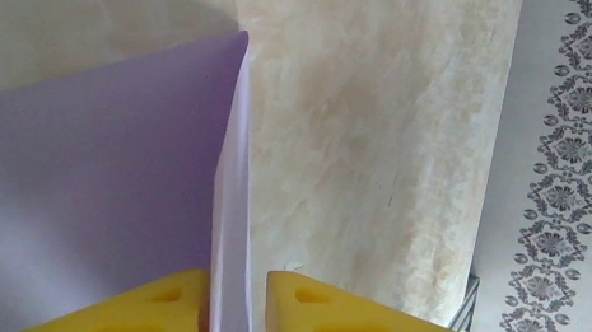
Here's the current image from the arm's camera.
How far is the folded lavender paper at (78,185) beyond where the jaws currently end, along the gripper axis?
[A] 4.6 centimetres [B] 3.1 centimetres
B
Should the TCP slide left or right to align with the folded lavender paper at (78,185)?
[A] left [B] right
A
